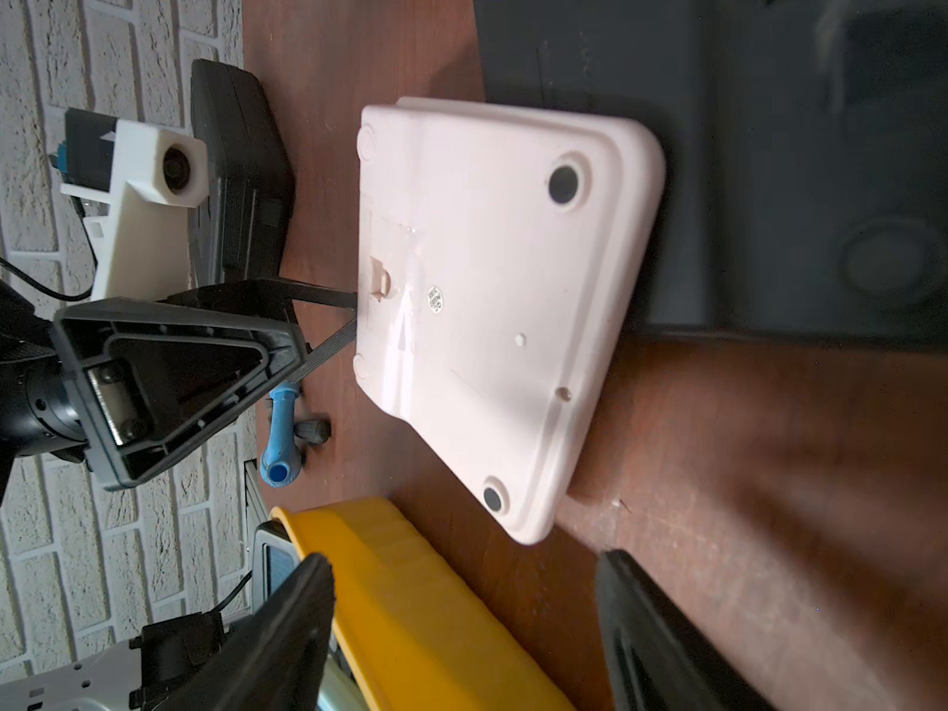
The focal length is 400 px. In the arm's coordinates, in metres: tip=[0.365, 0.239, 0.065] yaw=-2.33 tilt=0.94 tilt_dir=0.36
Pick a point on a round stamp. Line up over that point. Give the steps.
Round stamp: pixel (435, 300)
Where the gripper would land: (605, 503)
Error right in the picture ≈ -0.046 m
Error up in the picture ≈ 0.062 m
Picture right, in the arm's axes = (cos(yaw), sin(yaw)) = (cos(-2.33), sin(-2.33)) = (-0.688, -0.725)
Picture up, in the arm's axes = (-sin(yaw), cos(yaw)) = (0.725, -0.688)
Move = error right * picture right + error up * picture up = -0.046 * (-0.688, -0.725) + 0.062 * (0.725, -0.688) = (0.077, -0.009) m
Target = tip + move = (0.365, 0.239) + (0.077, -0.009) = (0.442, 0.230) m
Distance to move = sqrt(0.077^2 + (-0.009)^2) = 0.078 m
Already lined up (within 0.02 m)? 0.078 >= 0.02, so no
